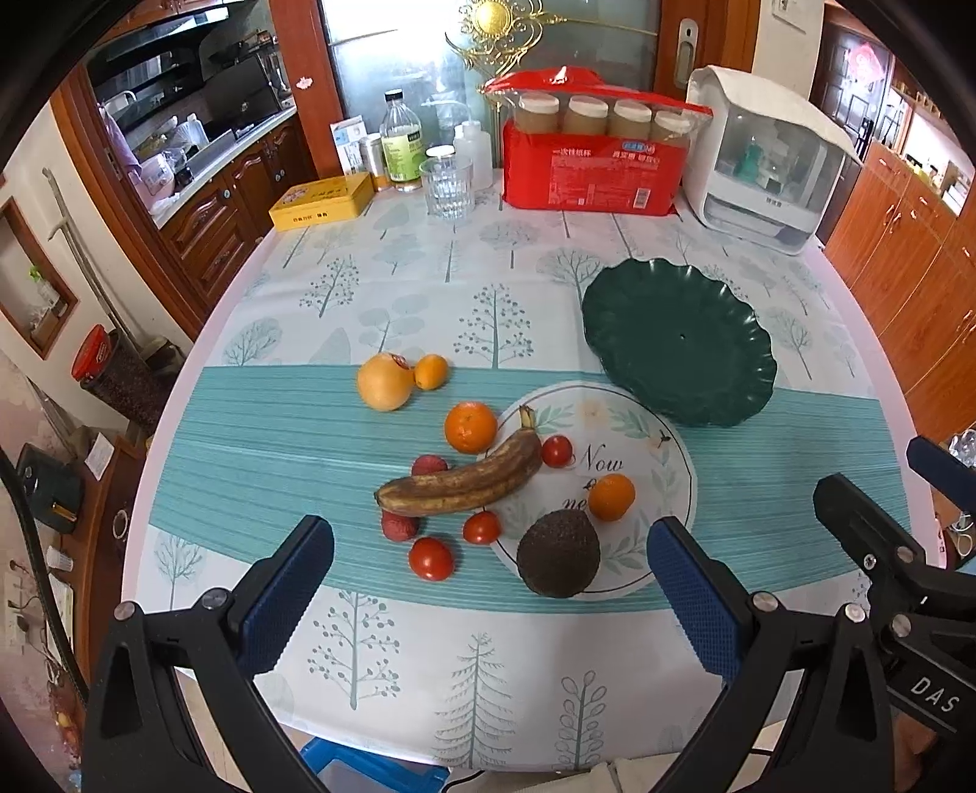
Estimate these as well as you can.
**To place a cup beside the pale grapefruit on the side away from the dark avocado, should it go left or right of the pale grapefruit in the image?**
Left

**Suppose the pale grapefruit is dragged straight away from the dark avocado. Which way does it move in the camera's view, right or left?**
Left

**To crop the dark avocado out of the photo while keeping the pale grapefruit, which edge should you trim from: bottom or top?**
Bottom

